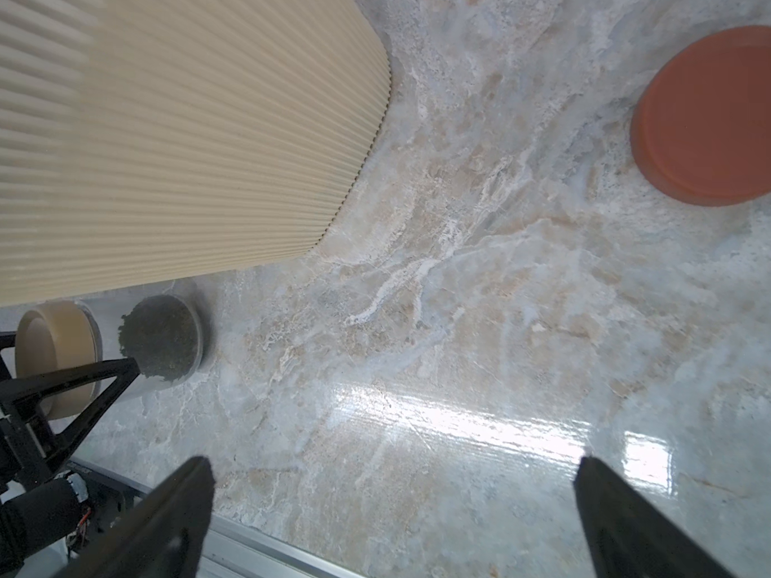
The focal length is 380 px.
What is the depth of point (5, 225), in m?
0.12
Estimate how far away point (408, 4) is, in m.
0.28
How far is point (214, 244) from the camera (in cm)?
21.6
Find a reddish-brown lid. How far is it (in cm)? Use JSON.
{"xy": [736, 115], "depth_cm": 19.4}
